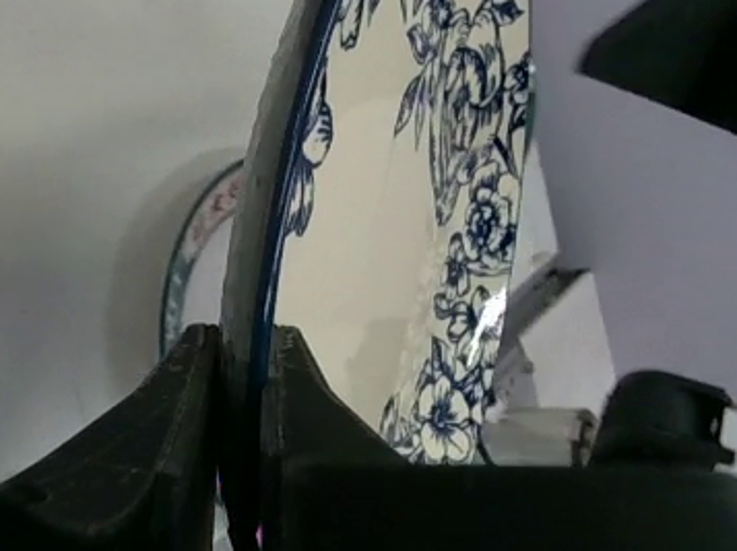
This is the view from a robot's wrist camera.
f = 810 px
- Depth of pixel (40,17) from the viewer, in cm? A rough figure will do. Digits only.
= 33
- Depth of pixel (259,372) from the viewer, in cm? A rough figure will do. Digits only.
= 12
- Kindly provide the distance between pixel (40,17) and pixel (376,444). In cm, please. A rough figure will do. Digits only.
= 30
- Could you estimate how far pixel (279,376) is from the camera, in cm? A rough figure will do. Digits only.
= 11
